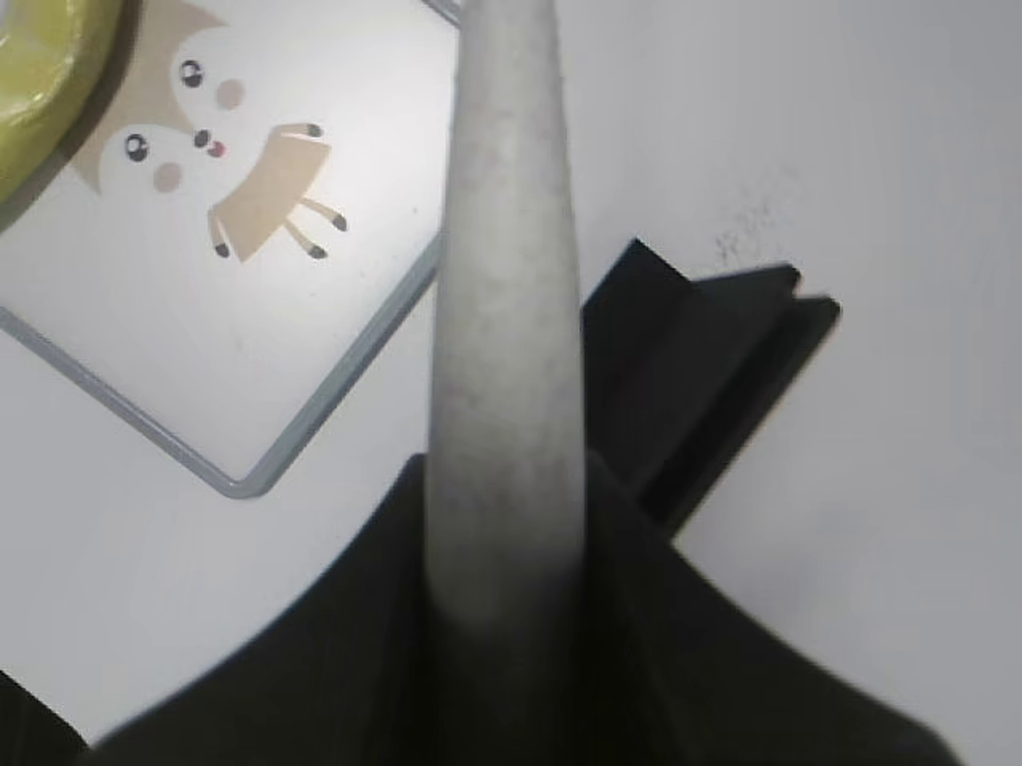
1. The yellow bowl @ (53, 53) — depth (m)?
0.296 meters
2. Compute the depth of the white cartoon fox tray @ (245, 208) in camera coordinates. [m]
0.328 meters
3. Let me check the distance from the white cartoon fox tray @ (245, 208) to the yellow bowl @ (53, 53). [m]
0.086 meters
